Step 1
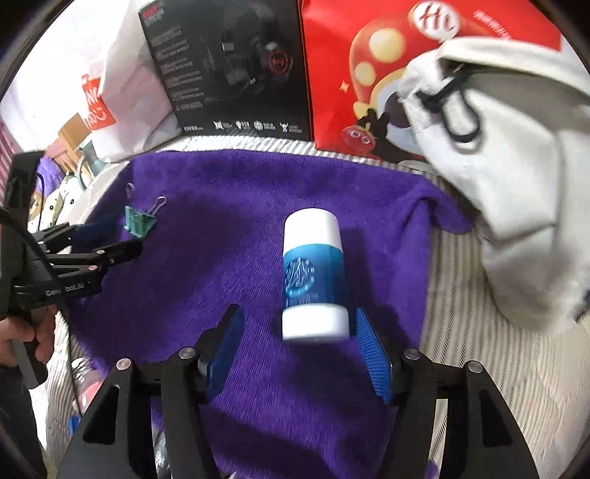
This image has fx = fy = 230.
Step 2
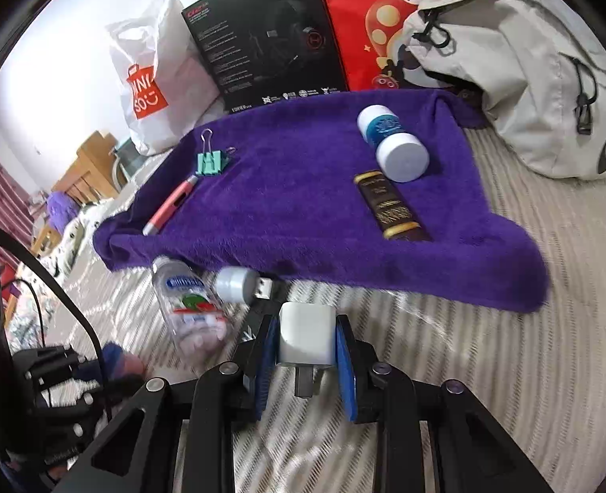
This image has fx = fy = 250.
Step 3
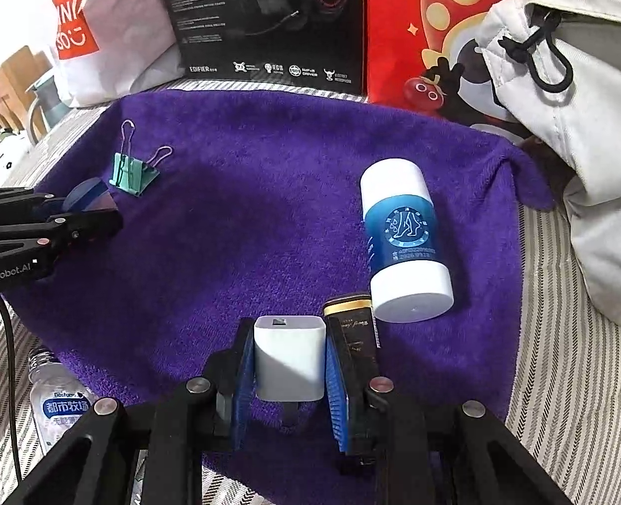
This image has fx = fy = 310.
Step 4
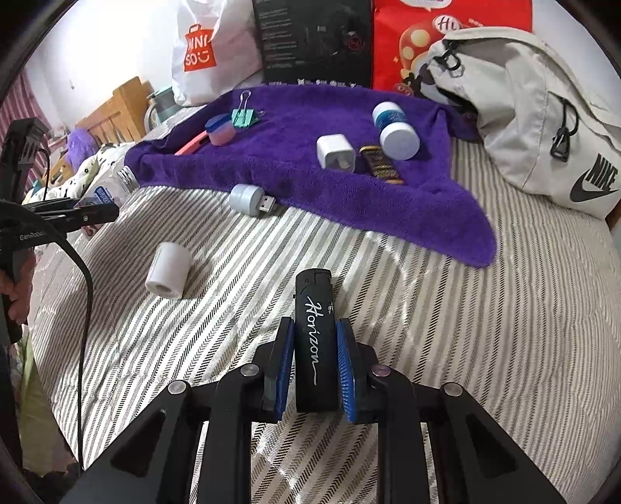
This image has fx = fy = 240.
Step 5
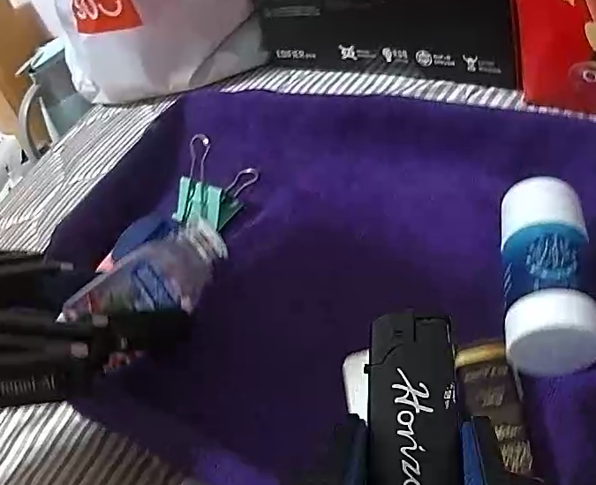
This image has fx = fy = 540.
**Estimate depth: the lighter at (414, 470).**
10.6 cm.

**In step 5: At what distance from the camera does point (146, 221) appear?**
28.5 cm.

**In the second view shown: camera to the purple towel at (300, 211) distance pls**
18.1 cm.

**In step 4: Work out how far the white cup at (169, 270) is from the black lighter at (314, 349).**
10.4 cm.

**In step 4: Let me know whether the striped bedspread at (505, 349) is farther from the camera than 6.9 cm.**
Yep.

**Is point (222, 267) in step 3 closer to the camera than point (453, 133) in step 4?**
Yep.

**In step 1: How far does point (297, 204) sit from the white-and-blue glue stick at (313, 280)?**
8.5 cm.

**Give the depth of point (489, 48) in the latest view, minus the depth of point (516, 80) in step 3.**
19.5 cm.

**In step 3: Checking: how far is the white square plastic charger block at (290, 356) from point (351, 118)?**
15.1 cm.

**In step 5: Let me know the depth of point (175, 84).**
45.5 cm.

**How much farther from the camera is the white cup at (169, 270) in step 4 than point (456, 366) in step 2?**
4.1 cm.

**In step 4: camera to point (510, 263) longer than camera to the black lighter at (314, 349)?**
Yep.

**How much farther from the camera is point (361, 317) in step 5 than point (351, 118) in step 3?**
5.1 cm.

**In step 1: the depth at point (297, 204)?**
18.0 cm.

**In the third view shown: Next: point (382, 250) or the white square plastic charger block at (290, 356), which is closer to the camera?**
The white square plastic charger block at (290, 356).

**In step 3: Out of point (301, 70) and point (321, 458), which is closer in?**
Point (321, 458).

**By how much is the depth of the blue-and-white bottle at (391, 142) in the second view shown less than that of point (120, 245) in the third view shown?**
2.4 cm.

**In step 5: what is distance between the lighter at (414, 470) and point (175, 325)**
15.3 cm.

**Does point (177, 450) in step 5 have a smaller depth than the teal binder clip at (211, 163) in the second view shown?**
Yep.

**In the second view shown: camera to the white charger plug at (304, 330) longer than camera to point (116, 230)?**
Nope.

